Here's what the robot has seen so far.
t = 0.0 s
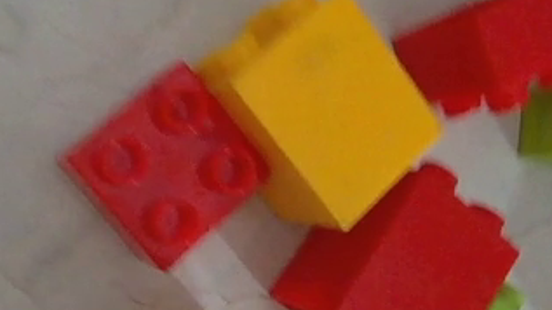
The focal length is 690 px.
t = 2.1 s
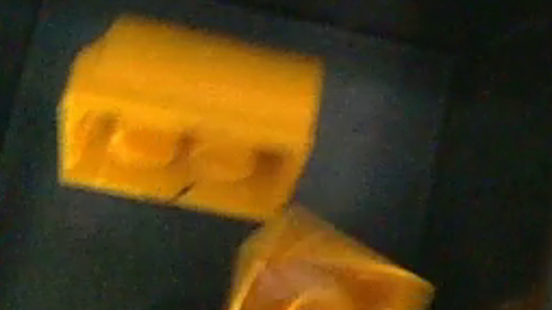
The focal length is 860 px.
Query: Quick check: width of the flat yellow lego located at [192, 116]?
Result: around 49 mm
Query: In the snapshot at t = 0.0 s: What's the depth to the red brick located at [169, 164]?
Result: around 138 mm
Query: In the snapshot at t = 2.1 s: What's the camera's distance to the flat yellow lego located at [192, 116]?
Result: around 169 mm
